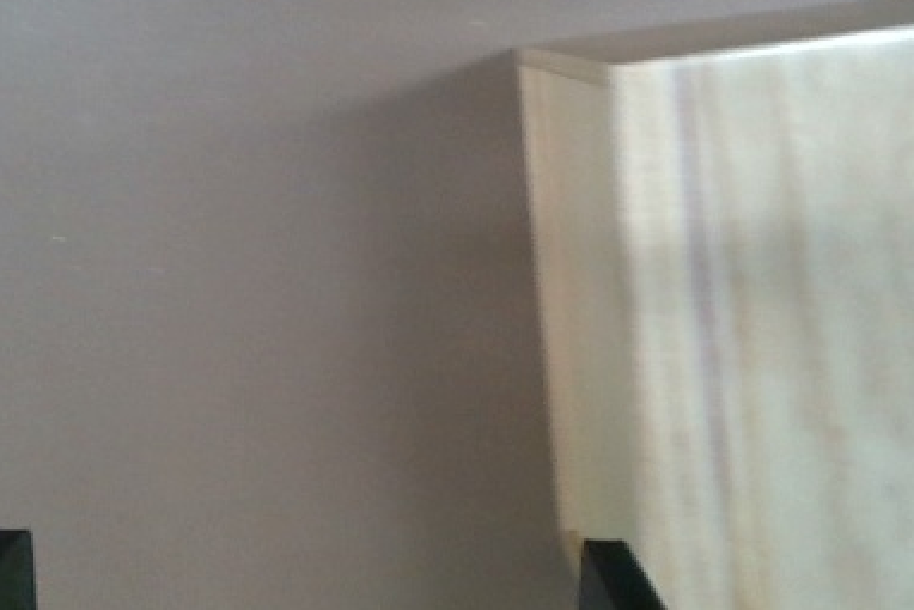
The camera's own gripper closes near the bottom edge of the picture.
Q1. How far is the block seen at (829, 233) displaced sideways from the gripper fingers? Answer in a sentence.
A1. The side-to-side move that centers the gripper on the block seen at (829, 233) is 20.9 cm right.

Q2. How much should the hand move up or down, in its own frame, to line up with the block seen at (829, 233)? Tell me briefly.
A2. You'd move 4.5 cm up.

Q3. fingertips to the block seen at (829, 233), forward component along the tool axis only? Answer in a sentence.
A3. Only counting the approach direction, the block seen at (829, 233) is forward of the fingertip plane by 23.9 cm.

